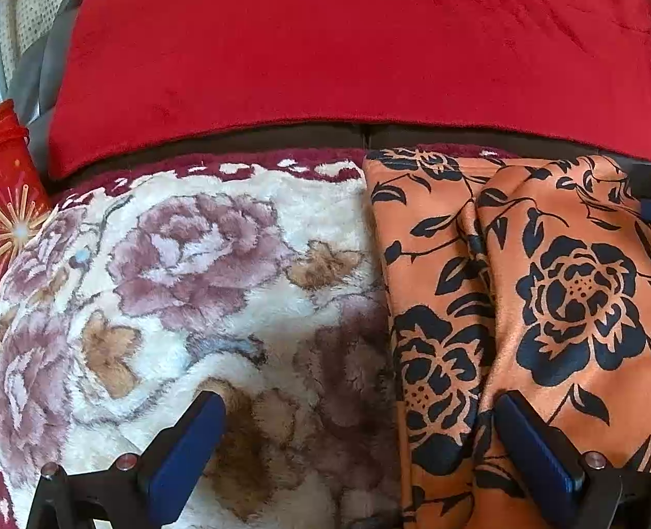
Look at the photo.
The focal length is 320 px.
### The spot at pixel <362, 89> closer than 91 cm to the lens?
yes

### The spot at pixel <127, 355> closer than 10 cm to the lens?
no

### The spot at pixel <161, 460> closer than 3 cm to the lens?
no

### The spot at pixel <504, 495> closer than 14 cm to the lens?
yes

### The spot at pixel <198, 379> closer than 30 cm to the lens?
yes

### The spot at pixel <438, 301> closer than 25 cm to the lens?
yes

